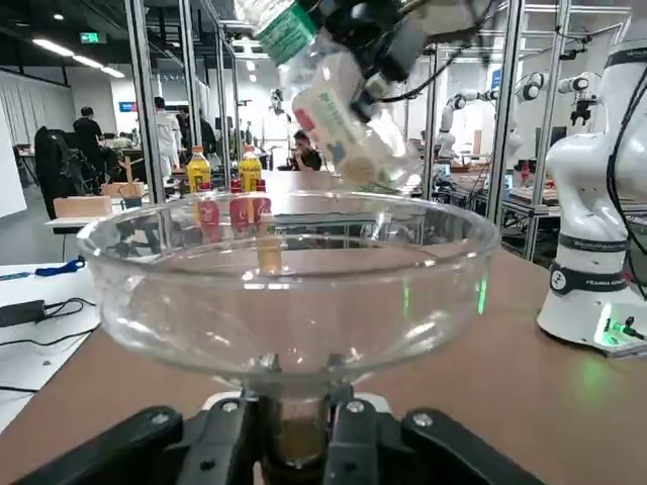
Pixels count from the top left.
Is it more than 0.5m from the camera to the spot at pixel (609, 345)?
Yep
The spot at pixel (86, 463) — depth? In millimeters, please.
It's roughly 86mm from the lens.
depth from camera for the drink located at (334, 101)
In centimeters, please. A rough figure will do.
The depth is 34cm.
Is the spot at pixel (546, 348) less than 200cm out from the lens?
Yep
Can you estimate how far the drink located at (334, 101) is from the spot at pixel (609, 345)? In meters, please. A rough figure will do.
Straight line: 0.71m.
